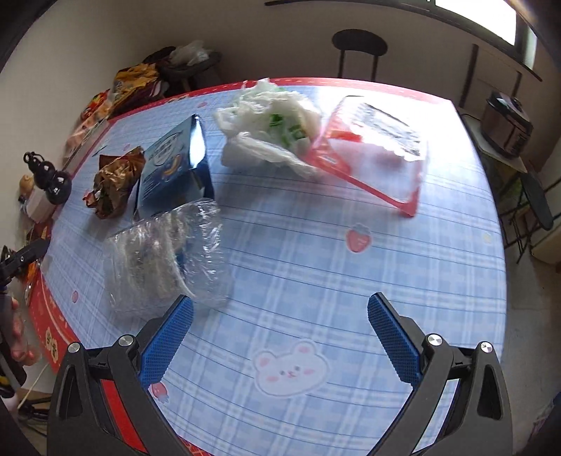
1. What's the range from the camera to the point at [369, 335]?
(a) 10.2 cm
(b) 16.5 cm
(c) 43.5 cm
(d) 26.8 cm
b
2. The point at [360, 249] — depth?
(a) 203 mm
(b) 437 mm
a
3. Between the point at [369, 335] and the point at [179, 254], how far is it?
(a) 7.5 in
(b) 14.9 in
a
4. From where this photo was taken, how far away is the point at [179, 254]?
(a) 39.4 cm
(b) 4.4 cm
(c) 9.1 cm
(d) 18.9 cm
d
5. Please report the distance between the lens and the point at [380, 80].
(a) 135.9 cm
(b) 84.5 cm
b
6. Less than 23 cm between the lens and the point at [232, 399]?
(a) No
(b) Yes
b
